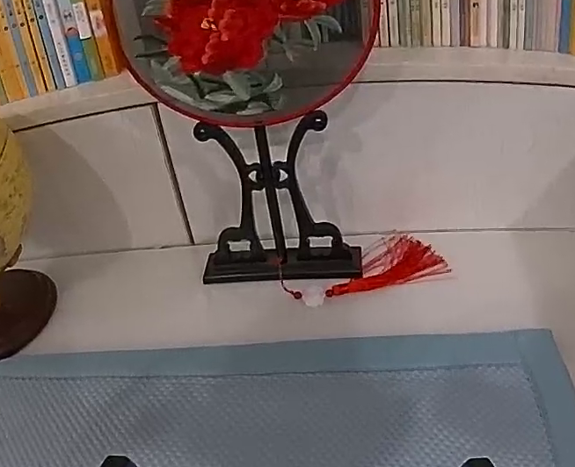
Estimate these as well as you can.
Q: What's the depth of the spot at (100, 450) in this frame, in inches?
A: 15.3 in.
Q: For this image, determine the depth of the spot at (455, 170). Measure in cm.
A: 53.4 cm.
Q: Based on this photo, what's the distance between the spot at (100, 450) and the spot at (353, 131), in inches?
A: 14.4 in.
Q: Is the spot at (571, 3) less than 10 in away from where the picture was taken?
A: No.
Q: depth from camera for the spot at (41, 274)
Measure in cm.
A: 59.3 cm.
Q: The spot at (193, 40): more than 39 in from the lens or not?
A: No.
